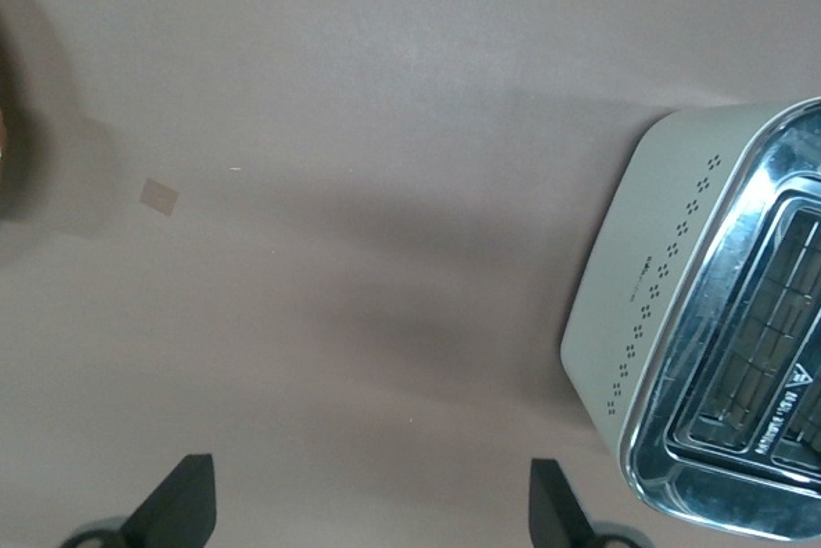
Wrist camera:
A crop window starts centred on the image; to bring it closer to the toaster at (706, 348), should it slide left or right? Right.
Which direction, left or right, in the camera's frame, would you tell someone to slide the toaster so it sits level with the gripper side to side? Left.
